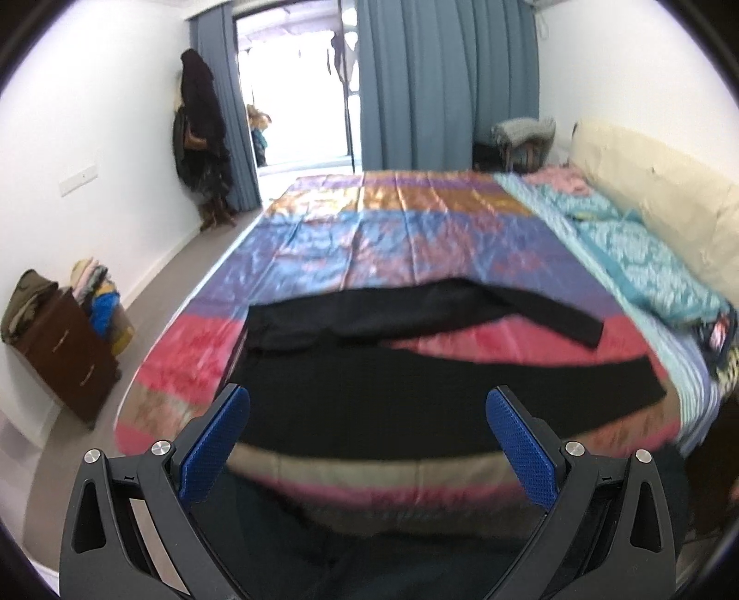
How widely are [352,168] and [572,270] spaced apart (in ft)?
8.524

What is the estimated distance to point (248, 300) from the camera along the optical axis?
700mm

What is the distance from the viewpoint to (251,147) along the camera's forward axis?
95.93 inches

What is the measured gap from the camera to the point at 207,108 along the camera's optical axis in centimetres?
173.5

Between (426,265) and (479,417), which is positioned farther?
(426,265)

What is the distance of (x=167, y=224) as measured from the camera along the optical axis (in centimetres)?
194.7

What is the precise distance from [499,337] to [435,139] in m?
2.216

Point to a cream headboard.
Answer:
(656, 185)

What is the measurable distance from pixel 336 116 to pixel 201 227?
1994 mm

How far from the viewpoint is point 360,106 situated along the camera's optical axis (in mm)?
2048

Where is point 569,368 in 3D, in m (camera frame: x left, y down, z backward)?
(-0.406, 0.122, -0.453)

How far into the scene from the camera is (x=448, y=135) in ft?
6.833

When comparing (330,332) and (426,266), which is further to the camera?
(426,266)

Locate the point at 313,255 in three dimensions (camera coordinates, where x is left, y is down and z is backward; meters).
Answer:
(0.159, -0.158, -0.857)

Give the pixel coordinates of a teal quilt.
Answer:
(638, 259)

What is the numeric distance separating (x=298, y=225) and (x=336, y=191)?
1.437 feet

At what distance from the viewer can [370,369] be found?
494 millimetres

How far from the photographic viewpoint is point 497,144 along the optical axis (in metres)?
2.173

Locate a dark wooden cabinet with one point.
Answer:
(65, 356)

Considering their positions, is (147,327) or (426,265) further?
(147,327)
